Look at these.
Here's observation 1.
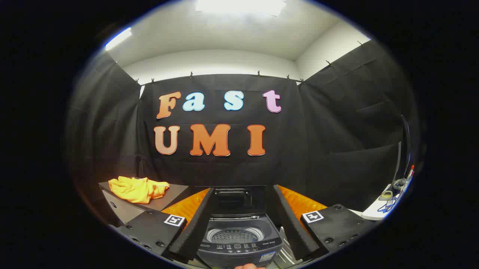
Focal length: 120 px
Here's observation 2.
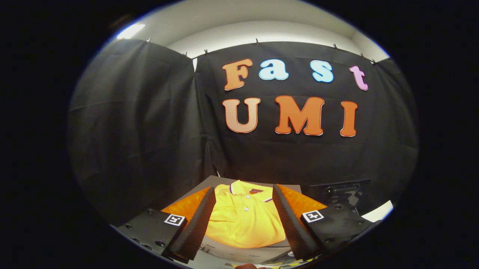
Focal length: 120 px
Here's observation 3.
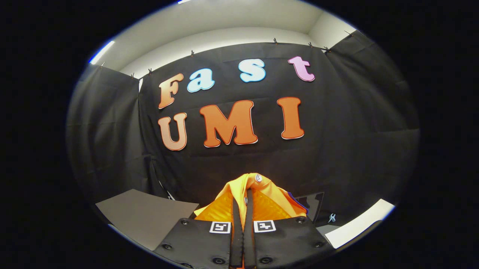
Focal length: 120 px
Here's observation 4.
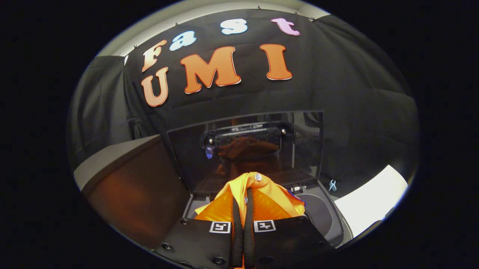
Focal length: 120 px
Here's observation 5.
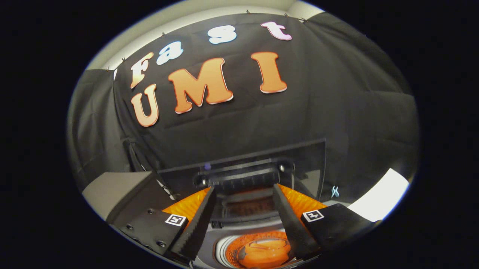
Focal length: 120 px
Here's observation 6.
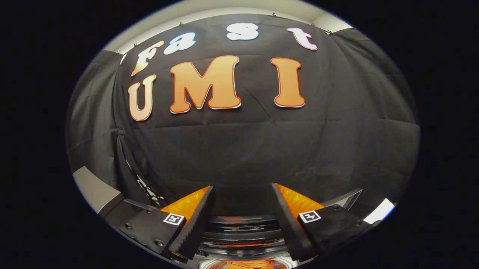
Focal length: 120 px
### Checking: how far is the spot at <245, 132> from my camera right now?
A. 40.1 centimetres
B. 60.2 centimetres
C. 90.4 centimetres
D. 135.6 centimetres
B

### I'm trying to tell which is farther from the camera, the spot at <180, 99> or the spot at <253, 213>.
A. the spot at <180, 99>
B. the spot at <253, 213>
B

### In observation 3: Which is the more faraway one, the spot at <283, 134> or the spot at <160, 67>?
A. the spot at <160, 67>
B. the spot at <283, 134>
A

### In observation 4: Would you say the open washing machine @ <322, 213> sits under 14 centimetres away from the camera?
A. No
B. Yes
A

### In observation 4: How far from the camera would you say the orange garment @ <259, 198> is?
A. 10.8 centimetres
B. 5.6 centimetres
A

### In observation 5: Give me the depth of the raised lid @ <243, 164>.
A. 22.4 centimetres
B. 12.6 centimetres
A

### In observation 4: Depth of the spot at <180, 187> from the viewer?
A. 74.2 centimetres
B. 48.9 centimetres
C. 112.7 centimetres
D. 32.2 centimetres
D

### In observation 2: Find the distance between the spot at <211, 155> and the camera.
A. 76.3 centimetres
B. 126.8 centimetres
B

